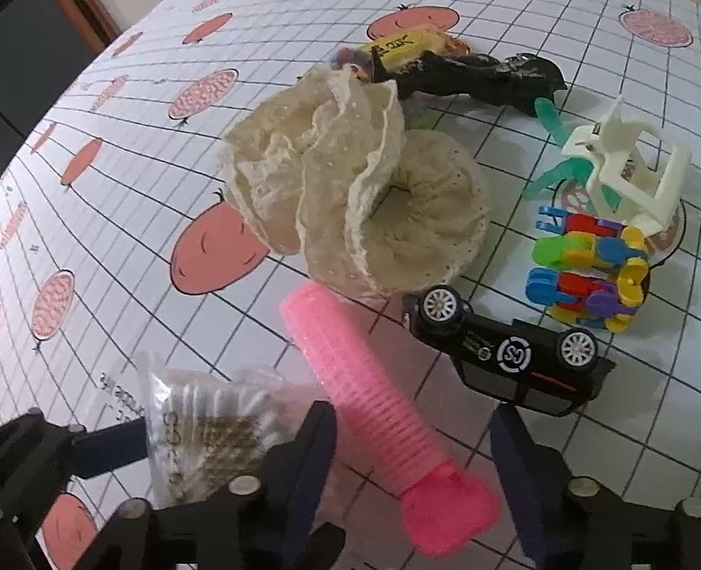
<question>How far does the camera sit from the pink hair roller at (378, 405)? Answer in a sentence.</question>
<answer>Its depth is about 124 mm.</answer>
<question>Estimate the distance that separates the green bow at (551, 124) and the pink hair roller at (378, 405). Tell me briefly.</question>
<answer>~150 mm</answer>
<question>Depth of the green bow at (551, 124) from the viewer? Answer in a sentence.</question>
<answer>The green bow at (551, 124) sits about 160 mm away.</answer>
